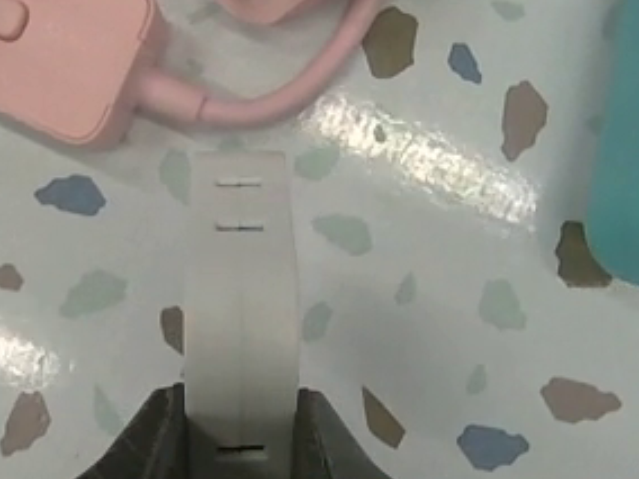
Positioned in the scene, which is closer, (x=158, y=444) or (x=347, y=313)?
(x=158, y=444)

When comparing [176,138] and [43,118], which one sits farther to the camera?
[176,138]

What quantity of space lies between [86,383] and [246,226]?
13.0cm

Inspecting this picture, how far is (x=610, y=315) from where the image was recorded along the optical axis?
0.799 ft

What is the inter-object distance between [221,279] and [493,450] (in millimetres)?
143

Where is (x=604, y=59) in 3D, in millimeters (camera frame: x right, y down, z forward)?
(75, -47, 244)

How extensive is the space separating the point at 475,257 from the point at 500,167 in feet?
0.082

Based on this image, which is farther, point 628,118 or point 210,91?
point 210,91

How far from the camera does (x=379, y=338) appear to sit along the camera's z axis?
244 mm

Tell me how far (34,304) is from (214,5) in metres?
0.097

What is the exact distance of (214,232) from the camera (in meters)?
0.134

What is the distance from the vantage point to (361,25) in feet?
0.784

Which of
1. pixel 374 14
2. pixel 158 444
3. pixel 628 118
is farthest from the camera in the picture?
pixel 374 14

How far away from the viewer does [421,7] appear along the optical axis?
24.5cm

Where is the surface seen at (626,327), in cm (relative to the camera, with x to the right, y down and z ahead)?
(8.2, 2.4, 24.3)

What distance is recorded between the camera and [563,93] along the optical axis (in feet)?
0.802

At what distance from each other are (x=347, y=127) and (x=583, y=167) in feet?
0.210

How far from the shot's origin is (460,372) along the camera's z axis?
0.244 m

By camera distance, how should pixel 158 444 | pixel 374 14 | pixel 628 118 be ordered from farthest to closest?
pixel 374 14
pixel 628 118
pixel 158 444

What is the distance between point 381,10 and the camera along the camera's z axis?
0.245 metres

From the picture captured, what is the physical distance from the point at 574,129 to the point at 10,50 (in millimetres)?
148

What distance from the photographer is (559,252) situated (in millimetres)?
244

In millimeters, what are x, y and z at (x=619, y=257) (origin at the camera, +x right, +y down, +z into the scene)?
(69, 4, 210)
